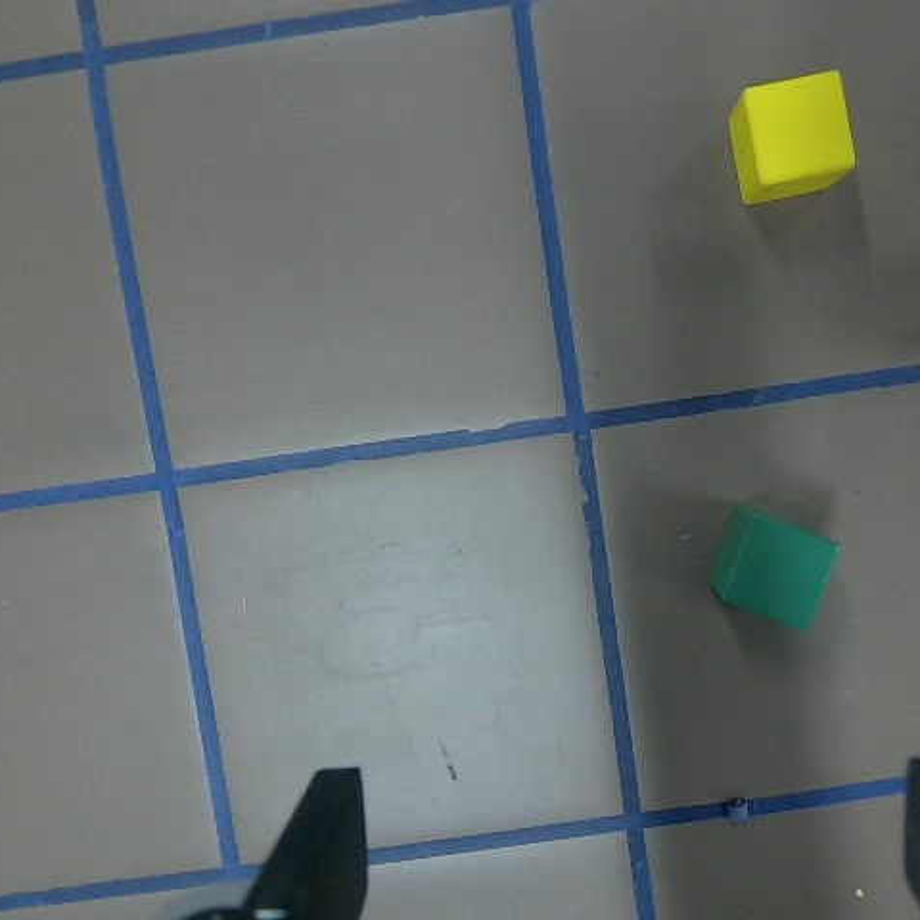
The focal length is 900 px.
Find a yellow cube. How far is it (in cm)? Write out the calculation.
Position in the image: (790, 129)
Edge pixels: (732, 149), (849, 126)
Size in pixels = √((849 - 732)² + (149 - 126)²) = 119 px
Real size ≈ 6.1 cm
Depth = focal length × real size / size in pixels = 900 × 6.1 / 119 = 46.1 cm
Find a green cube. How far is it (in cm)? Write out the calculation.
Position in the image: (773, 566)
Edge pixels: (720, 549), (825, 587)
Size in pixels = √((825 - 720)² + (587 - 549)²) = 112 px
Real size ≈ 5.7 cm
Depth = focal length × real size / size in pixels = 900 × 5.7 / 112 = 45.8 cm
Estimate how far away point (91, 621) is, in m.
0.523
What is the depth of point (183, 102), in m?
0.486
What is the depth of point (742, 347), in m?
0.505
